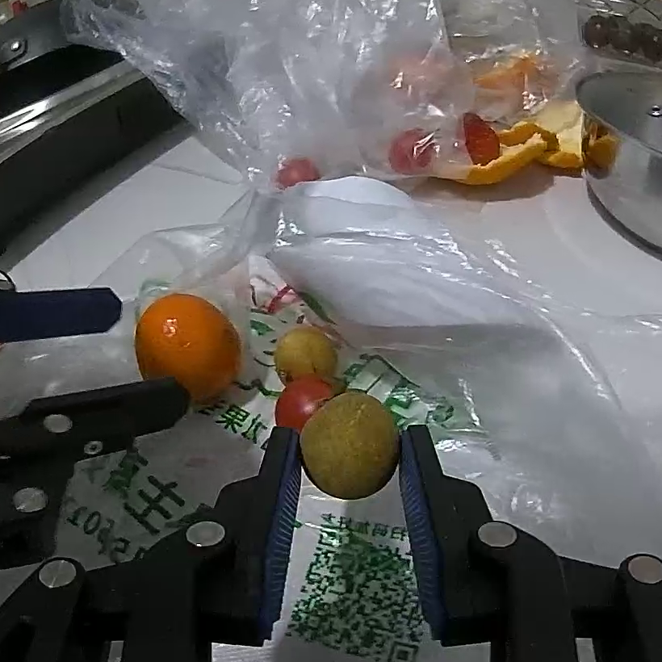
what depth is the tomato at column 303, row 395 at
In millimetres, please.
Depth: 167 millimetres.

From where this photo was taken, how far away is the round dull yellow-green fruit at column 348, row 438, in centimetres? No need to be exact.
11 centimetres, roughly.

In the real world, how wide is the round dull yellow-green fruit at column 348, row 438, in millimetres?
25 millimetres

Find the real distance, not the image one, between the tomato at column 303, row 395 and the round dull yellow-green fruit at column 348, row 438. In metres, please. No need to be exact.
Around 0.06 metres, point to point.

